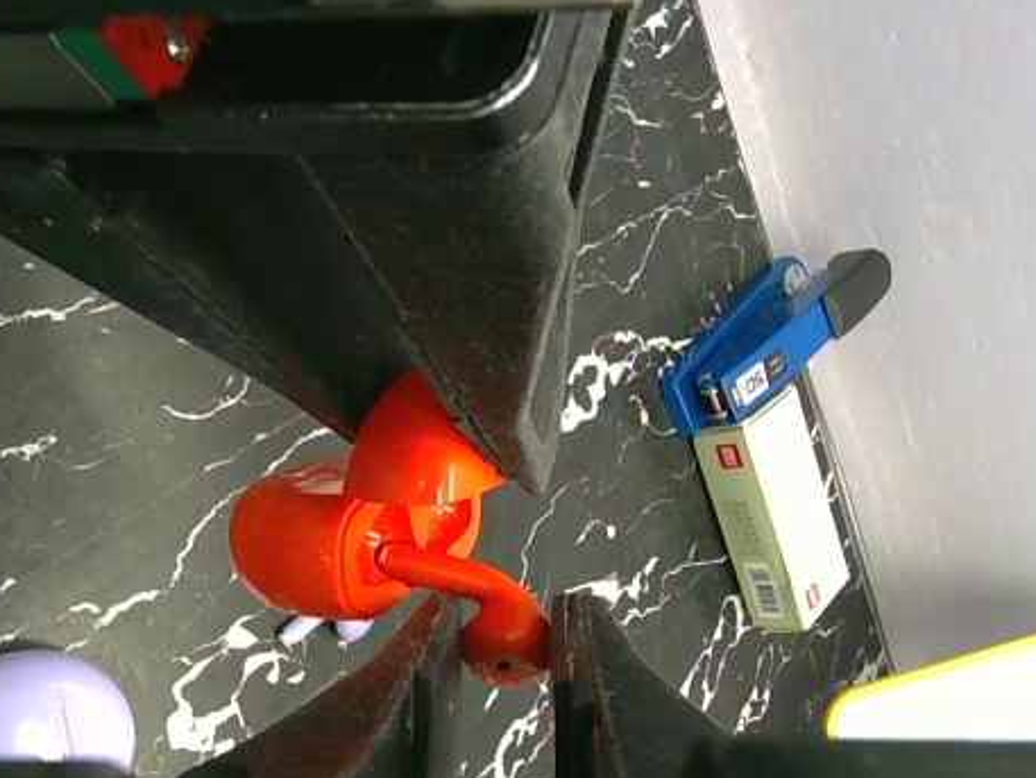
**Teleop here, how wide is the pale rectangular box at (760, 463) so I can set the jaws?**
about 2.2 inches

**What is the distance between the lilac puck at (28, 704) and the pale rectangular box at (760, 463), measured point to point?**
about 12.4 inches

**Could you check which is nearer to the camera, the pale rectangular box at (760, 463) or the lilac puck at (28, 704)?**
the lilac puck

